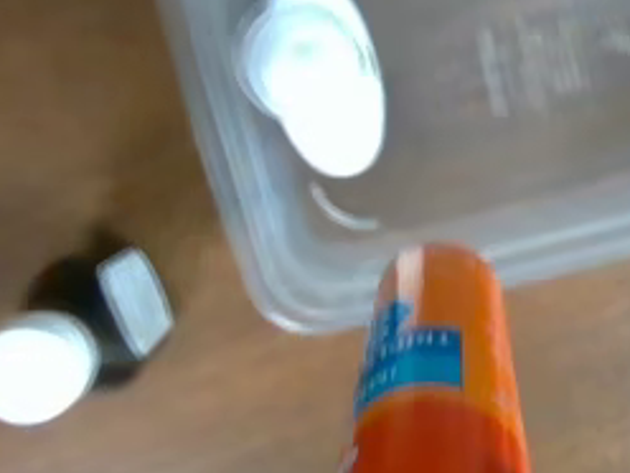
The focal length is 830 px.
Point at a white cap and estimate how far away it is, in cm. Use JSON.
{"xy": [36, 362], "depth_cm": 24.3}
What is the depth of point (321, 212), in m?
0.353
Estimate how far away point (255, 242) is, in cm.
26.0
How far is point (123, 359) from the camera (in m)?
0.289
